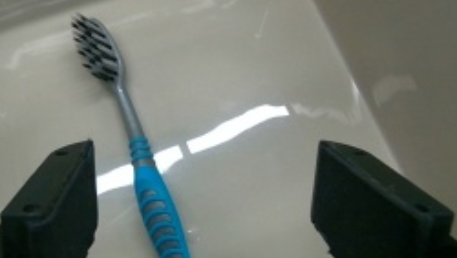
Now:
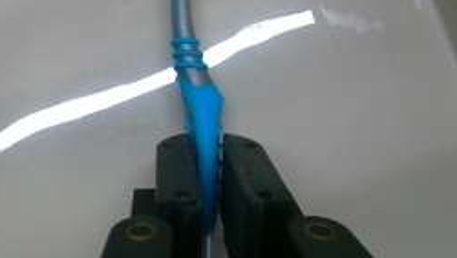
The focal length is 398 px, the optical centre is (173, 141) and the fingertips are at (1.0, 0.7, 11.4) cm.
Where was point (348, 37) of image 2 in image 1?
[312, 126]
